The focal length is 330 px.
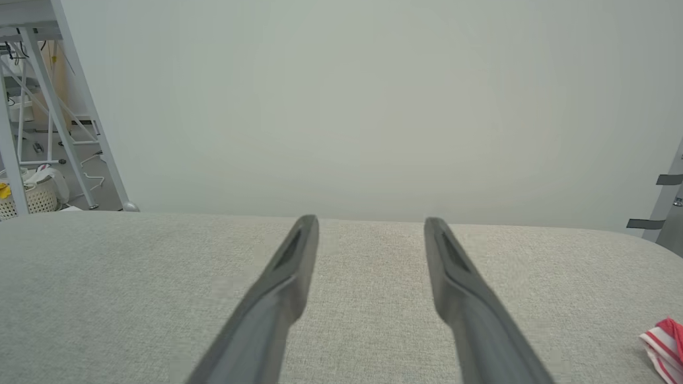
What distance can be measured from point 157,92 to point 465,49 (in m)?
0.576

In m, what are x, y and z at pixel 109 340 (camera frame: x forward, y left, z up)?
(0.269, 0.190, -0.122)

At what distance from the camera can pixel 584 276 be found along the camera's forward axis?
32.0 cm

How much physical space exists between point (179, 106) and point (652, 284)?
0.773 m

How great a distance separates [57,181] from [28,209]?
0.977 ft

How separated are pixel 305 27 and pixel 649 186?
2.060 ft

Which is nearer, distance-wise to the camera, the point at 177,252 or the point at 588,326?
the point at 588,326

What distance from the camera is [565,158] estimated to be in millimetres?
517

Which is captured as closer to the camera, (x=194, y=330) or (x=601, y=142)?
(x=194, y=330)

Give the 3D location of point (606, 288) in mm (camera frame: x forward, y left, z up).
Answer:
(303, -263, -96)

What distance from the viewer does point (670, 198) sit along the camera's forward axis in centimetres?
50.6

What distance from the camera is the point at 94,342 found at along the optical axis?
0.884 feet

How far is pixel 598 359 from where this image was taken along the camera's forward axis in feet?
0.766

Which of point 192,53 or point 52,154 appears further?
point 52,154

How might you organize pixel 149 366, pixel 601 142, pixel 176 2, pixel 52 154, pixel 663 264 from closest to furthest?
pixel 149 366
pixel 663 264
pixel 601 142
pixel 176 2
pixel 52 154

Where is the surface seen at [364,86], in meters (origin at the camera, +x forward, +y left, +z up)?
(0.547, -0.039, 0.177)

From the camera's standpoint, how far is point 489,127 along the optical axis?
0.526 m

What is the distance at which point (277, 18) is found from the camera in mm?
535

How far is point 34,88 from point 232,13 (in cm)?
212.8

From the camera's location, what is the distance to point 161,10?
57.9 centimetres

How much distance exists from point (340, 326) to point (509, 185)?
43.2cm

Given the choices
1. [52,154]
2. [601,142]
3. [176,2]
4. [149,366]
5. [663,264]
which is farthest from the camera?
[52,154]

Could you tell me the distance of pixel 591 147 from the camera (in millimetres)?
499
